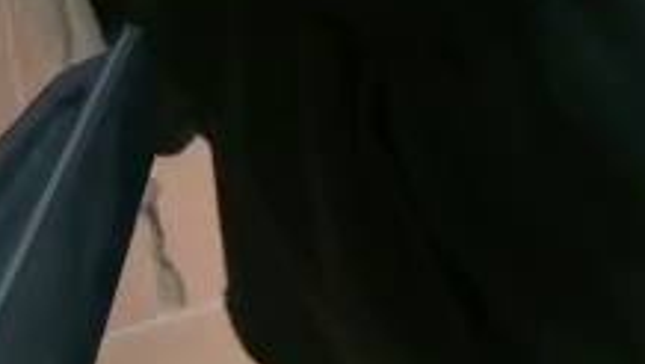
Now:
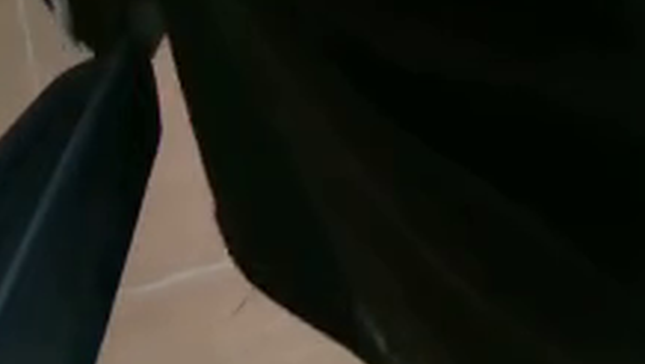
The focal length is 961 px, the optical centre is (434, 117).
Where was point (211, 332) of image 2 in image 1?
out of view
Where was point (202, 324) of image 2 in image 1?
out of view
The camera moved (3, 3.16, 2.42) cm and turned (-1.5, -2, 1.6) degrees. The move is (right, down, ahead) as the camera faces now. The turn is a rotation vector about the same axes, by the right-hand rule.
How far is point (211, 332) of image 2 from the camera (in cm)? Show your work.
In image 1: out of view, so can't triangulate
Depth ≈ 118.8 cm
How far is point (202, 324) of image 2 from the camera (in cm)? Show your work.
In image 1: out of view, so can't triangulate
Depth ≈ 119.4 cm
